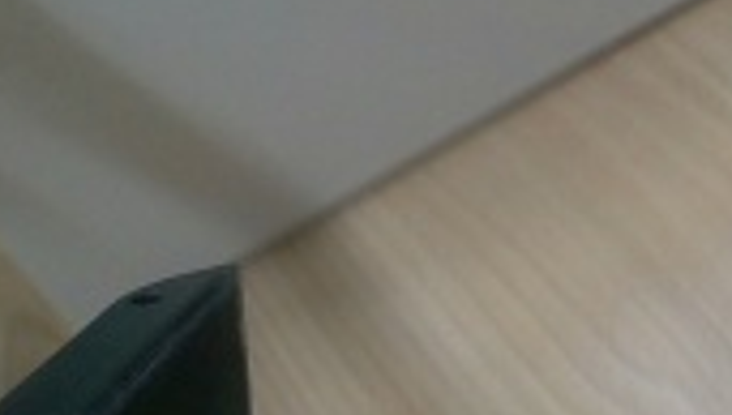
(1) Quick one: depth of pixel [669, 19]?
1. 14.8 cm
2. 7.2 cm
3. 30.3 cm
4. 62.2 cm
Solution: 3. 30.3 cm
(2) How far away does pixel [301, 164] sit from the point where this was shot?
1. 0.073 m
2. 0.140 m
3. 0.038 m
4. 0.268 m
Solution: 4. 0.268 m
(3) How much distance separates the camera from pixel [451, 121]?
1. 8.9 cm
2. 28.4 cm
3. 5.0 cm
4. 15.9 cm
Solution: 2. 28.4 cm
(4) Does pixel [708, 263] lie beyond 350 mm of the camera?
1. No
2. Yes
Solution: 1. No
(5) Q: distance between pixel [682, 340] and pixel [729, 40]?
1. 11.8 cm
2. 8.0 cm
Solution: 1. 11.8 cm
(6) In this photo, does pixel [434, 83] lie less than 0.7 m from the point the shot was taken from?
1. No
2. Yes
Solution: 2. Yes
